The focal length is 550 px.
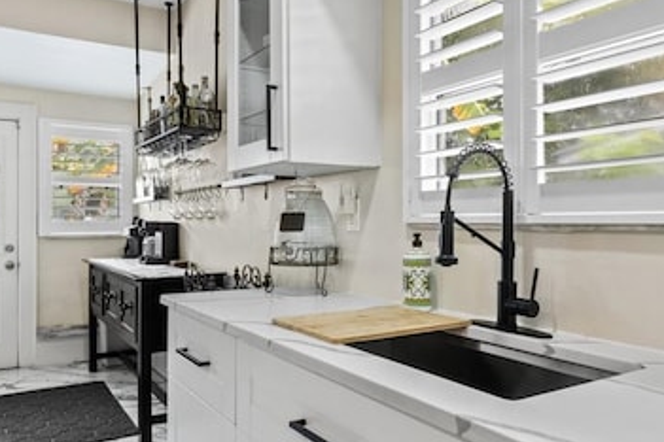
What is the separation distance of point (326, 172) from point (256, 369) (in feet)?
3.42

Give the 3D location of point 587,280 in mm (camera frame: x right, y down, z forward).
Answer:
(614, 146, 1362)

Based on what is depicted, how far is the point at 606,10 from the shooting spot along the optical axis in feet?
4.37

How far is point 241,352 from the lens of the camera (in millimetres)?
1505

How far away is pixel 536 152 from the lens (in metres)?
1.47

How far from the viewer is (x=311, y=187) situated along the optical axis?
2.32m

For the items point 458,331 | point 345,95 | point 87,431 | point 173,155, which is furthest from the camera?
point 173,155

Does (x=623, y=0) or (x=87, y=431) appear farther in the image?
(x=87, y=431)

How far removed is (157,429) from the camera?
10.1 ft

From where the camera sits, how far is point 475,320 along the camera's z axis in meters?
1.58

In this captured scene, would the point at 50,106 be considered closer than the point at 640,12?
No

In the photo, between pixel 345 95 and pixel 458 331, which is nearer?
pixel 458 331

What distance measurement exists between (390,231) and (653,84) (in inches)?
37.2

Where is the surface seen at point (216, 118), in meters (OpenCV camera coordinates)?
(-0.67, -0.59, 3.18)

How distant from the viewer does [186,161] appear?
3.72 meters

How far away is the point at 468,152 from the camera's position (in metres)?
1.53

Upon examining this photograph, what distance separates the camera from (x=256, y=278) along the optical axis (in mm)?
2691

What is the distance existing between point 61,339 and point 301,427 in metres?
4.02

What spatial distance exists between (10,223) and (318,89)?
3.62 metres

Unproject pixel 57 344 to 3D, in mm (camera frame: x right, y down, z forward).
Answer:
(-2303, 1042, 4513)

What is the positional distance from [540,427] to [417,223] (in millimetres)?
1128

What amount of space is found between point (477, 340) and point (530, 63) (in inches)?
29.0

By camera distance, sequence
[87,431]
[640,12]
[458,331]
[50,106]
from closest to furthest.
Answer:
1. [640,12]
2. [458,331]
3. [87,431]
4. [50,106]
